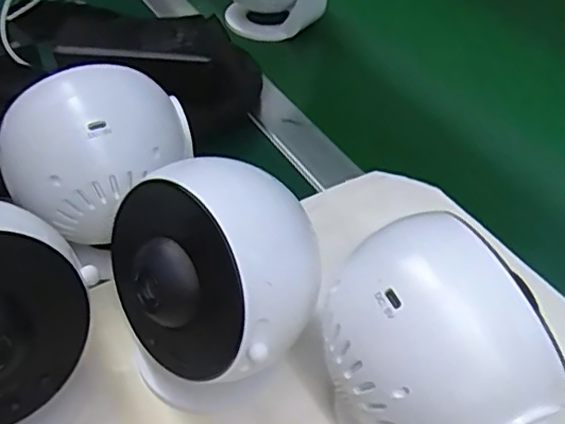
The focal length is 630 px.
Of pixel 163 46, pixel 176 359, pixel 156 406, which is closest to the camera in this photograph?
pixel 176 359

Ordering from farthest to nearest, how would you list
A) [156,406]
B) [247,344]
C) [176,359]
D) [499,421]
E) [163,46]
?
[163,46]
[156,406]
[176,359]
[247,344]
[499,421]

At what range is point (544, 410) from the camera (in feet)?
0.810

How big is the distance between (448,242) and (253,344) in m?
0.094

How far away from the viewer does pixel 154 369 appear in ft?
1.126

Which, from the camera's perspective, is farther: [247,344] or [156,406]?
[156,406]

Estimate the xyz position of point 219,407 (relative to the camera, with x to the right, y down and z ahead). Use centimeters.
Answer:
(-3.4, 10.4, 33.5)

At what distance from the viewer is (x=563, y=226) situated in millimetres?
1449

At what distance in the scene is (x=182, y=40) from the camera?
488 millimetres

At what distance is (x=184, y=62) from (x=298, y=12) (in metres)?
0.171

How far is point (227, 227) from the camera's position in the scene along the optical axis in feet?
0.908

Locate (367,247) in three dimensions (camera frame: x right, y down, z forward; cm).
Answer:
(3.8, 1.6, 29.1)

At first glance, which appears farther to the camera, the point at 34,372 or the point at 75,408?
the point at 75,408

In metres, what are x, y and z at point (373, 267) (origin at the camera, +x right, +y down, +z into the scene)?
(0.040, 0.024, 0.283)

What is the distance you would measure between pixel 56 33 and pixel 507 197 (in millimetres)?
1224

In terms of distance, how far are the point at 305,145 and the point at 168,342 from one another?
28.2cm

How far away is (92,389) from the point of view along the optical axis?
13.13 inches

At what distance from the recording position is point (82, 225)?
345mm

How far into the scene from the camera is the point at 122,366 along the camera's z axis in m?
0.342

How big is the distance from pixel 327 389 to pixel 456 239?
116 mm

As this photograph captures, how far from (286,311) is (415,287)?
5.6 centimetres

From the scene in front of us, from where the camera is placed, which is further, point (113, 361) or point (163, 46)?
point (163, 46)

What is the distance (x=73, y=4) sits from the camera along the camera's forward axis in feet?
1.942
